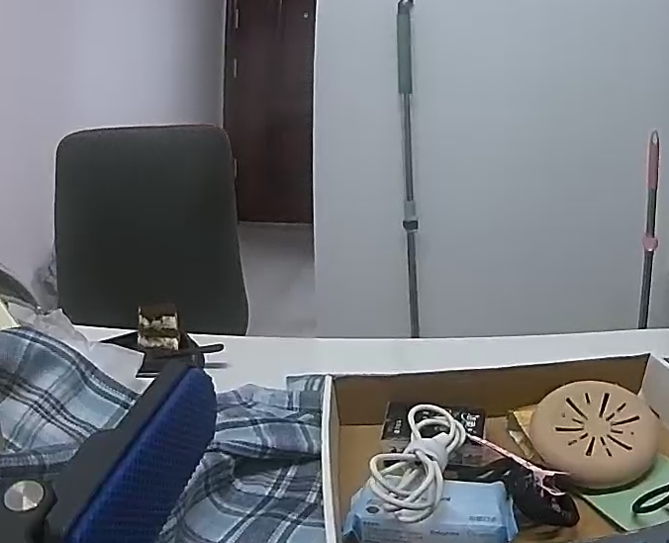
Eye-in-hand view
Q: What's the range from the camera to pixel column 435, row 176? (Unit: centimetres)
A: 148.1 centimetres
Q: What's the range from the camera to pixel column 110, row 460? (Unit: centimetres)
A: 8.5 centimetres
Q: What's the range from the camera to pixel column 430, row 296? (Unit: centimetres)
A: 156.2 centimetres
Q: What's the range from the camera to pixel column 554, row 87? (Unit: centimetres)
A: 136.7 centimetres
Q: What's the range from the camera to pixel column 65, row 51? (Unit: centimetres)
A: 232.3 centimetres
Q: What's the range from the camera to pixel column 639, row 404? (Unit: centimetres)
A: 34.5 centimetres
